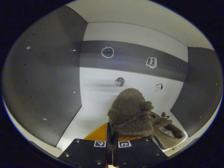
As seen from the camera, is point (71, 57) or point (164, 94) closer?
point (71, 57)

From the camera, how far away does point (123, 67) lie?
0.828ft

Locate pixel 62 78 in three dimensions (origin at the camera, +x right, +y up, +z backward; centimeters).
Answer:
(-13.9, 1.8, -17.8)

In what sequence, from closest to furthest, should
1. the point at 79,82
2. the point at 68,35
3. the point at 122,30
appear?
1. the point at 68,35
2. the point at 122,30
3. the point at 79,82

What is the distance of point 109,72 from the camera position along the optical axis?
260mm

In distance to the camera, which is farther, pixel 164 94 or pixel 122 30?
pixel 164 94

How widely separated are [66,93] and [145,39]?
1.132 feet

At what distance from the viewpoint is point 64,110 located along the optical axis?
194 mm

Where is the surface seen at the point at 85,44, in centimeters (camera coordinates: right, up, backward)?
(-9.3, 16.1, -22.0)

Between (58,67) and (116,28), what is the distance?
0.236m

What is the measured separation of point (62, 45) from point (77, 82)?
0.170m

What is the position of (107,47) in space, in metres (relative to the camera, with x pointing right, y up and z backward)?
(-0.014, 0.139, -0.226)

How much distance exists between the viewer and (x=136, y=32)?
0.196 m

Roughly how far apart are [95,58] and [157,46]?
0.242 m

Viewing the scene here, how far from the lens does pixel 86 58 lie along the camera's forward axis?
0.789ft

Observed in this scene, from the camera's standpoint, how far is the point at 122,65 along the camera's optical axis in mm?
249

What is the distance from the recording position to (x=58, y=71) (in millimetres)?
153

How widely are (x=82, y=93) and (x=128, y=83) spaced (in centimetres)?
19.6

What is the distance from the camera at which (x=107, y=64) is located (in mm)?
249

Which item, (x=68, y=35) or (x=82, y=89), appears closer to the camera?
(x=68, y=35)

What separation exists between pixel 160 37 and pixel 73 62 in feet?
1.159

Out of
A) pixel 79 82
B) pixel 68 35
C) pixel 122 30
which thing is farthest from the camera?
pixel 79 82

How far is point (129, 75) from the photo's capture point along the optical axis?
0.264 metres
